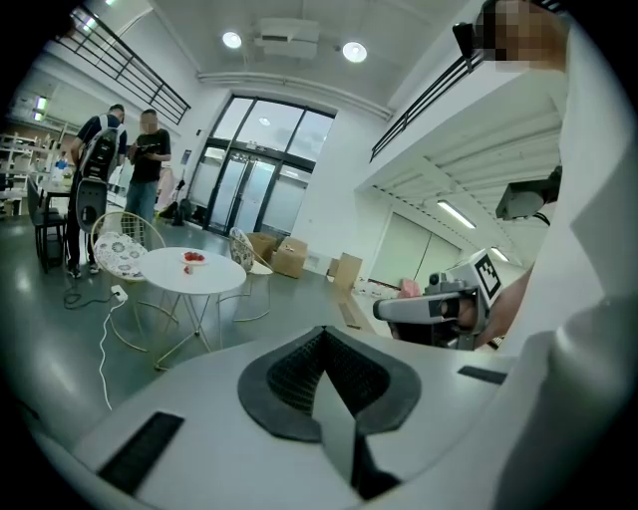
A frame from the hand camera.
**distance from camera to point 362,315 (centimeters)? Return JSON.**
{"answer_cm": 260.9}

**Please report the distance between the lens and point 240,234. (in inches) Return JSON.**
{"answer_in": 43.4}

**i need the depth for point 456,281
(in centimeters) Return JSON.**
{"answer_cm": 17.2}

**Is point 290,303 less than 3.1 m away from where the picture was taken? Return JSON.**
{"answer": true}

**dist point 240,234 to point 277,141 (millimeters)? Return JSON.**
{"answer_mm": 3944}

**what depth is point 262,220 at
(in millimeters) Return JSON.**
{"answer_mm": 3944}

